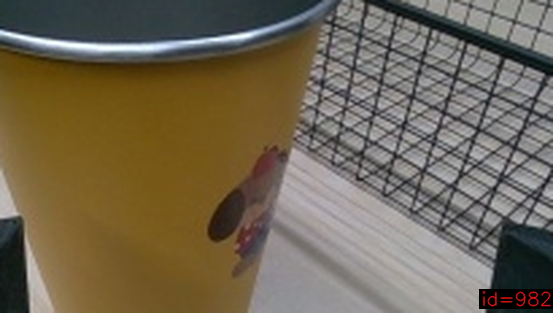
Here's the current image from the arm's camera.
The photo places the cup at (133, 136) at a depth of 103 mm.
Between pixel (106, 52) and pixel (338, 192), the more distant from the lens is pixel (338, 192).
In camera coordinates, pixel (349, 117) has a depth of 300 mm.
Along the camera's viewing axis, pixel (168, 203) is 117 mm out.
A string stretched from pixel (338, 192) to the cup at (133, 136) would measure 156 mm.
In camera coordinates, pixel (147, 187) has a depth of 112 mm.
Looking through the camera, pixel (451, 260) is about 224 mm away.
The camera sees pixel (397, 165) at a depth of 270 mm.
